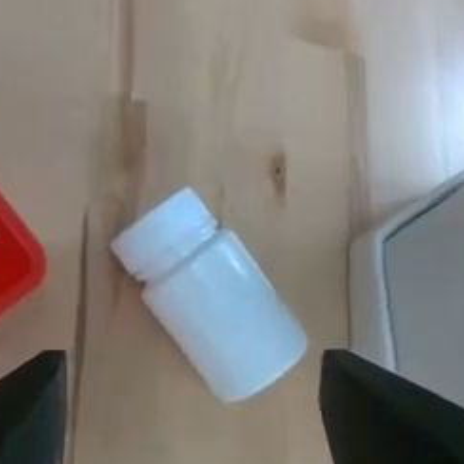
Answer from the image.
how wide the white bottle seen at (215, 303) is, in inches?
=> The white bottle seen at (215, 303): about 1.5 inches.
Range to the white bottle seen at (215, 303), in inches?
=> It's 8.1 inches away.
